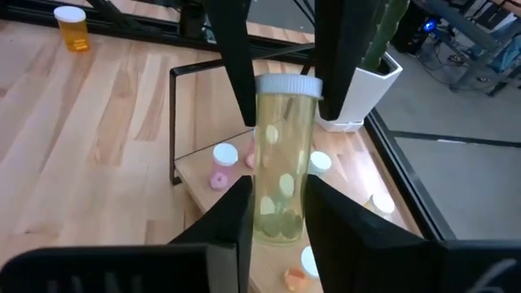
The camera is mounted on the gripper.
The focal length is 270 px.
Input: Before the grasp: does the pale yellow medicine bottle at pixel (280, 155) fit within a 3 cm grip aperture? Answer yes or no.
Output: yes
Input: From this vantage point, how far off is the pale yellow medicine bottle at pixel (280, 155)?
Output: roughly 9.2 cm
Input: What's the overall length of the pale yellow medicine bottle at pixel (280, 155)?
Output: roughly 6.1 cm
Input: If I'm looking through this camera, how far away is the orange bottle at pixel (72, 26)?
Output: roughly 45.2 cm
